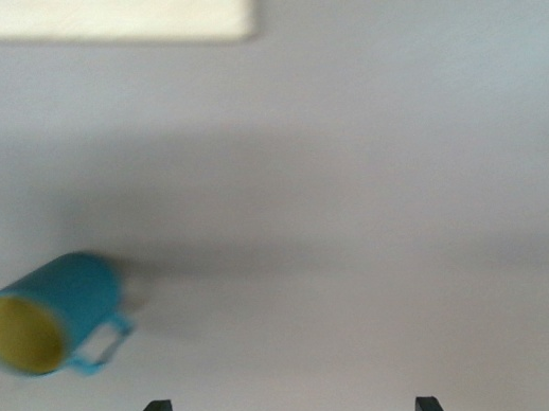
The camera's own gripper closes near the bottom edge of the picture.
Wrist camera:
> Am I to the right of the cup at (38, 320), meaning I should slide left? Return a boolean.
True
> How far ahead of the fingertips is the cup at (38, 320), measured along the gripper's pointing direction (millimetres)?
196 millimetres.
